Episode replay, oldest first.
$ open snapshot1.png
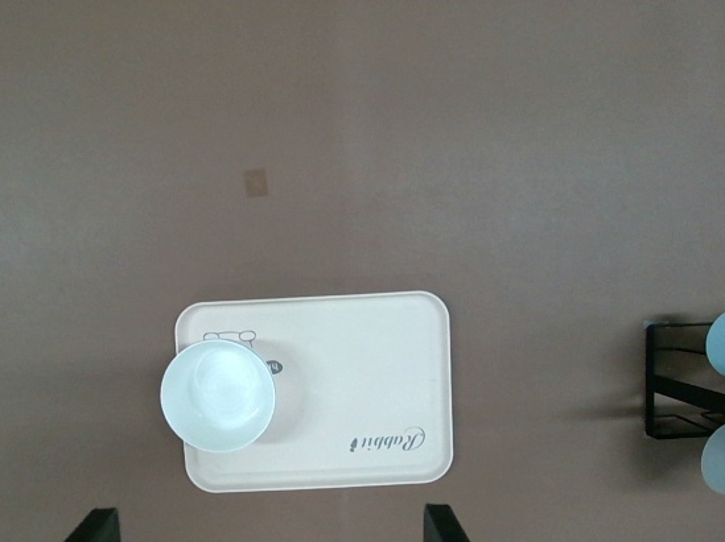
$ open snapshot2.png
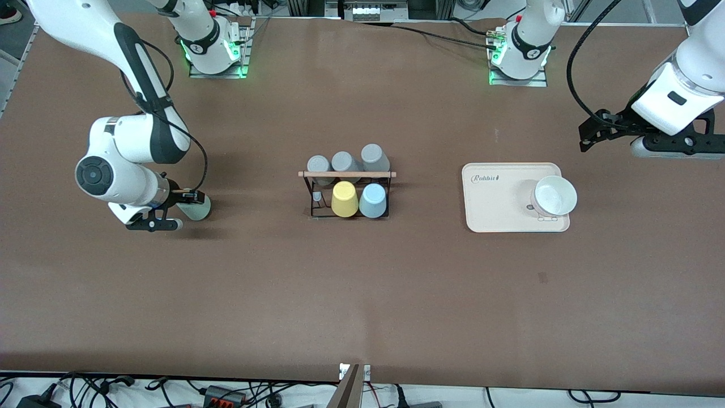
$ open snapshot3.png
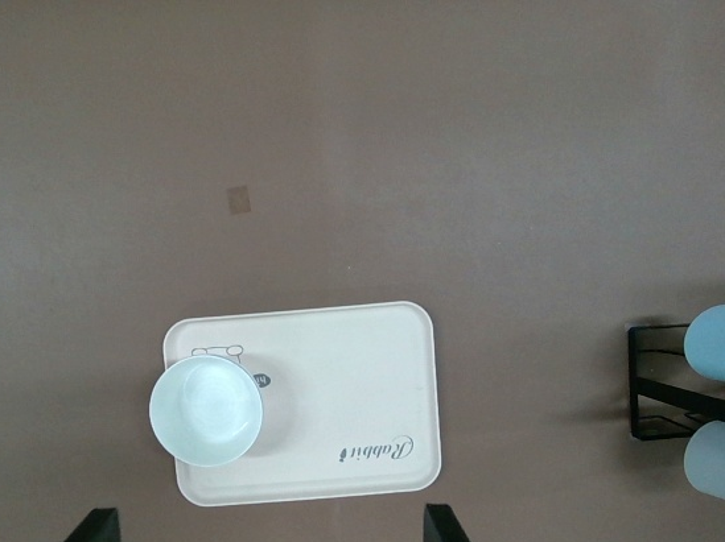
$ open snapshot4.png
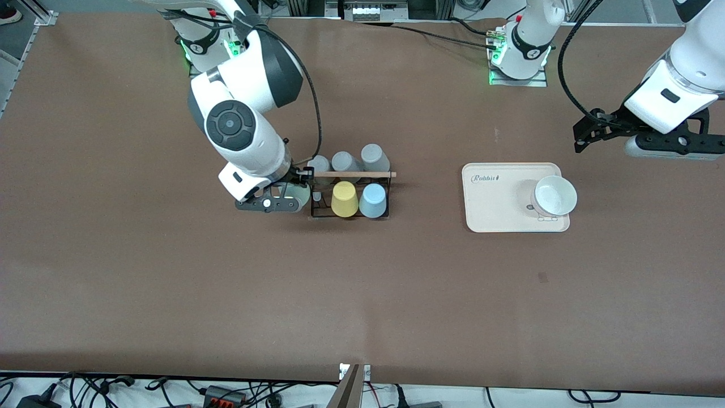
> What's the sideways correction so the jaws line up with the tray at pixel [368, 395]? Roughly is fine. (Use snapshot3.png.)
I'd say 8 cm to the right.
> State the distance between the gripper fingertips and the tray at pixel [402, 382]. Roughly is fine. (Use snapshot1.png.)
About 43 cm from the tray at pixel [402, 382].
